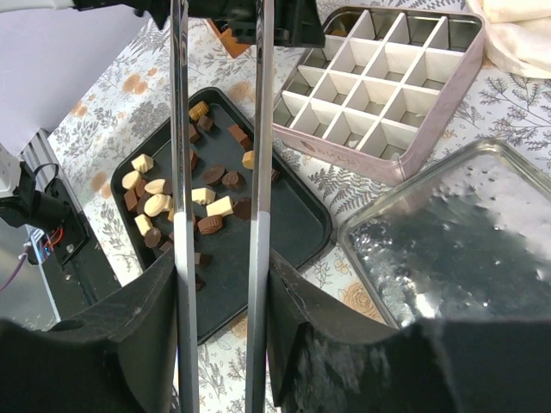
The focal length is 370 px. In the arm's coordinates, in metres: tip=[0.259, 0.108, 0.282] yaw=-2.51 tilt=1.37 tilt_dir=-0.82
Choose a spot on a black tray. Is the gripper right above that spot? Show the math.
Black tray: at (300, 217)
Spot straight below the gripper: (222, 256)
Offset right in the picture ≈ -0.051 m, ignoring height (the point only appears right of the landing spot because of the viewpoint)
Offset up in the picture ≈ 0.144 m
Picture right, in the arm's axes = (cos(yaw), sin(yaw)) = (cos(-2.51), sin(-2.51)) = (-0.807, -0.590)
Picture up, in the arm's axes = (-sin(yaw), cos(yaw)) = (0.590, -0.807)
Move = offset right * picture right + offset up * picture up = -0.051 * (-0.807, -0.590) + 0.144 * (0.590, -0.807) = (0.126, -0.086) m
New position = tip + move = (0.259, 0.108) + (0.126, -0.086) = (0.385, 0.022) m
Length of the move = sqrt(0.126^2 + (-0.086)^2) = 0.153 m
Lined up (within 0.02 m)? 0.153 >= 0.02, so no
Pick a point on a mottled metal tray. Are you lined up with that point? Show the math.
Mottled metal tray: at (466, 244)
Spot straight below the gripper: (222, 256)
Offset right in the picture ≈ 0.107 m
Offset up in the picture ≈ 0.078 m
Picture right, in the arm's axes = (cos(yaw), sin(yaw)) = (cos(-2.51), sin(-2.51)) = (-0.807, -0.590)
Picture up, in the arm's axes = (-sin(yaw), cos(yaw)) = (0.590, -0.807)
Move = offset right * picture right + offset up * picture up = 0.107 * (-0.807, -0.590) + 0.078 * (0.590, -0.807) = (-0.040, -0.126) m
New position = tip + move = (0.259, 0.108) + (-0.040, -0.126) = (0.219, -0.018) m
Length of the move = sqrt((-0.040)^2 + (-0.126)^2) = 0.132 m
Lined up (within 0.02 m)? 0.132 >= 0.02, so no
